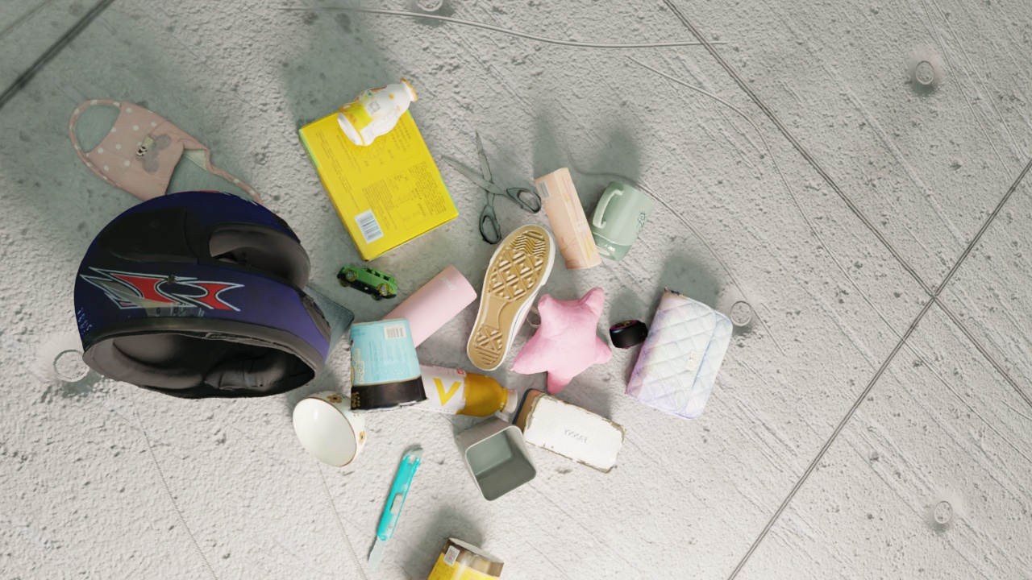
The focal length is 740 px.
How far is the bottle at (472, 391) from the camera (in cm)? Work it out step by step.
Edges: (424, 386), (516, 400)
Physical size parallel to the image plane ≈ 14.2 cm
Apparent size = √((516 − 424)² + (400 − 386)²) = 93 px
Depth = focal length × physical size ÷ apparent size = 740 × 14.2 ÷ 93 = 113.0 cm
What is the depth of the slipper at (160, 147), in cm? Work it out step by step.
Edges: (74, 110), (262, 203)
Physical size parallel to the image plane ≈ 28.6 cm
Apparent size = √((262 − 74)² + (203 − 110)²) = 210 px
Depth = focal length × physical size ÷ apparent size = 740 × 28.6 ÷ 210 = 100.8 cm
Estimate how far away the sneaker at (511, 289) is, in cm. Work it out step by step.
Edges: (542, 226), (469, 360)
Physical size parallel to the image plane ≈ 23.4 cm
Apparent size = √((542 − 469)² + (360 − 226)²) = 153 px
Depth = focal length × physical size ÷ apparent size = 740 × 23.4 ÷ 153 = 113.2 cm
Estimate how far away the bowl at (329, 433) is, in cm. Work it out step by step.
Edges: (330, 391), (330, 466)
Physical size parallel to the image plane ≈ 10.9 cm
Apparent size = 466 − 391 = 75 px
Depth = focal length × physical size ÷ apparent size = 740 × 10.9 ÷ 75 = 107.5 cm
